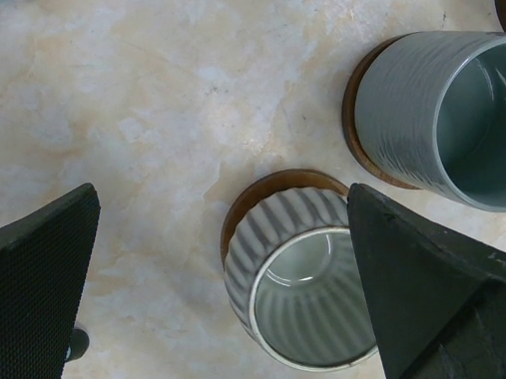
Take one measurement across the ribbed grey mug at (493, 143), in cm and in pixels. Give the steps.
Physical size ≈ 8.9 cm
Endpoints: (490, 210), (499, 33)
Apparent size = √((499 - 490)² + (210 - 33)²) = 177 px
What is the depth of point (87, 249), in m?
0.136
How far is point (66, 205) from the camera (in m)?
0.119
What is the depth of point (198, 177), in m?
0.300
